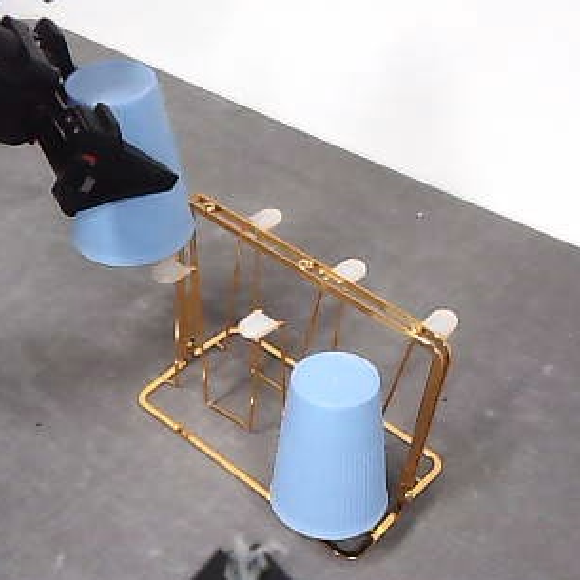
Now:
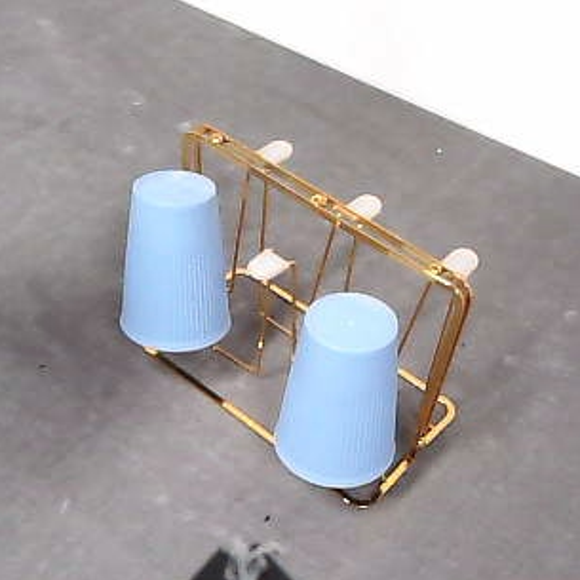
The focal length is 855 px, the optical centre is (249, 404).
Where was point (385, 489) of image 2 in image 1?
[373, 541]
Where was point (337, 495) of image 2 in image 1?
[326, 547]
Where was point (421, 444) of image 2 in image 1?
[407, 496]
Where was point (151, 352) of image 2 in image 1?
[144, 409]
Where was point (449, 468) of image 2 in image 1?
[435, 520]
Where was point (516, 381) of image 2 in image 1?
[497, 434]
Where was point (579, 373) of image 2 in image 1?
[558, 426]
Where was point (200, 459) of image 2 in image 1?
[192, 513]
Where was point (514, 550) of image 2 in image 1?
out of view
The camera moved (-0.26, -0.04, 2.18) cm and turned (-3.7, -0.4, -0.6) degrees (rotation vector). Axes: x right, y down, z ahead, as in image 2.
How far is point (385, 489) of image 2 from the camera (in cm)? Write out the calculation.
Same point in image 1: (373, 541)
Lens distortion: small
Without the rotation = (373, 541) rotated by (3.7, 0.4, 0.6) degrees = (377, 486)
Shift in x = 377 - 385 = -8 px, too small to triangulate
Depth ≈ 60.6 cm
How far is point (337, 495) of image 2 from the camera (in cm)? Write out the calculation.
Same point in image 1: (326, 547)
Lens distortion: small
Without the rotation = (326, 547) rotated by (3.7, 0.4, 0.6) degrees = (330, 492)
Shift in x = 330 - 337 = -7 px, too small to triangulate
Depth ≈ 60.3 cm
